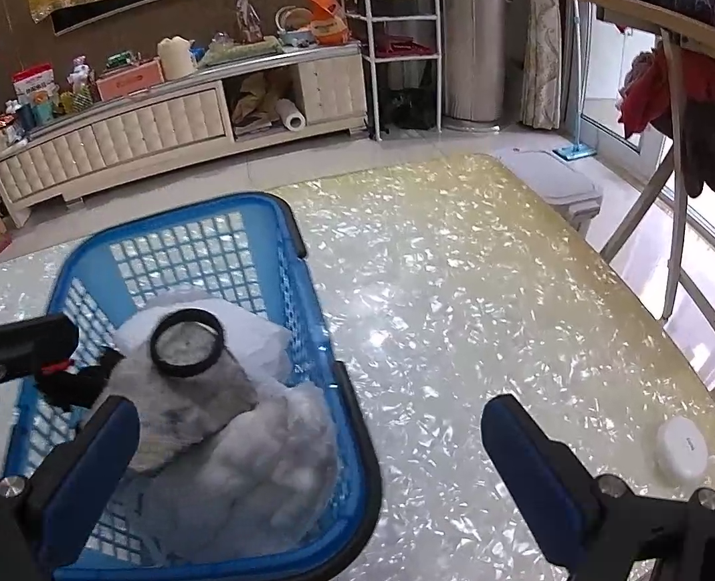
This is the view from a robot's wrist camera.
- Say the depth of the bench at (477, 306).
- 368mm.
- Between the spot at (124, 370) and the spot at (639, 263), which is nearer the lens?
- The spot at (124, 370).
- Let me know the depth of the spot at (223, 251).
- 302mm.
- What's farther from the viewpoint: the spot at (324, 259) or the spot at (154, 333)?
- The spot at (324, 259).
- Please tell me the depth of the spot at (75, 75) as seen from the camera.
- 1106mm.
